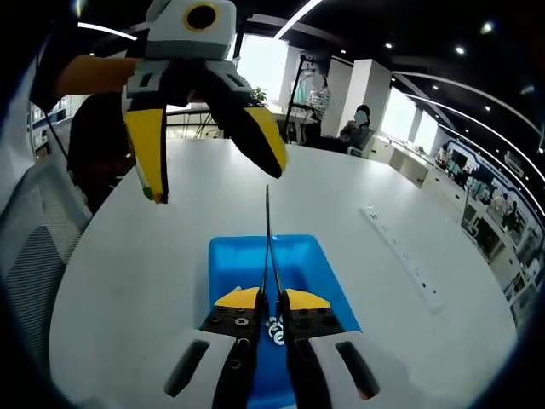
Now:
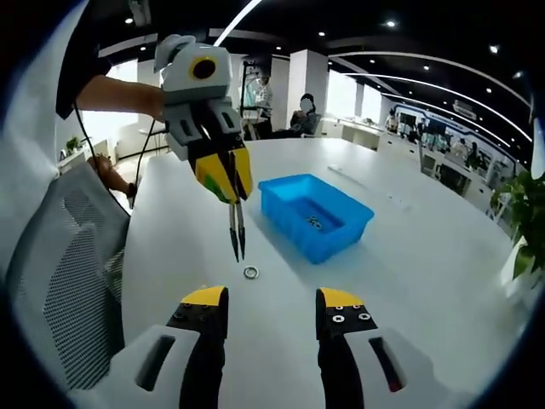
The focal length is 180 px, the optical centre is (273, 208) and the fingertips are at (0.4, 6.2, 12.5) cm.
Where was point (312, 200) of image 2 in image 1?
[303, 274]
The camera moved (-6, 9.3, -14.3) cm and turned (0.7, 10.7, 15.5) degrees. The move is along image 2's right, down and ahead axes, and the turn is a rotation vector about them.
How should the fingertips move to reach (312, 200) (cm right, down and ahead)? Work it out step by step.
Match in image 1: (303, 274)
Lens distortion: small
Corrected for the turn = (303, 274) rotated by (-0.7, -10.7, -15.5) degrees = (286, 269)
Shift in y = 269 - 200 = 69 px
Pixels from centre = 269 - 208 = 61 px
Depth = (focal length × move down - pixels from centre × move ahead) / shift = (180 × 9.3 - 61 × (-14.3)) / 69 = (1674 - (-872.3)) / 69 = 2546.3 / 69 = 36.9 cm
Right of the camera ≈ 8.2 cm
Down from the camera ≈ -1.6 cm
From the fingertips = (right, down, depth) - fingertips = (8.2, -1.6, 36.9) - (0.4, 6.2, 12.5) = (7.8, -7.8, 24.4) cm
Between the fingers? no
